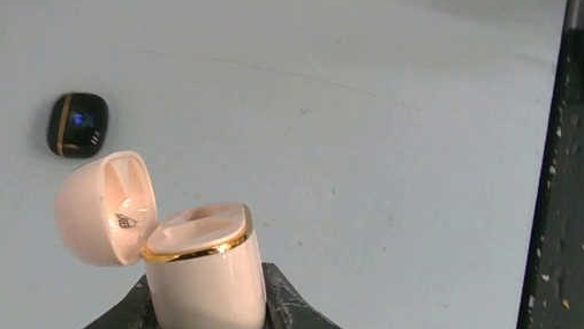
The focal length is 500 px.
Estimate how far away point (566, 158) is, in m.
0.372
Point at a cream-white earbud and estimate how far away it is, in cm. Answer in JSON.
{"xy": [197, 251], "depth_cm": 9.0}
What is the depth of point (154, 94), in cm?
40.4
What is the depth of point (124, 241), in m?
0.100
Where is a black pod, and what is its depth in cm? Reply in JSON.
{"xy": [78, 114], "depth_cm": 37.5}
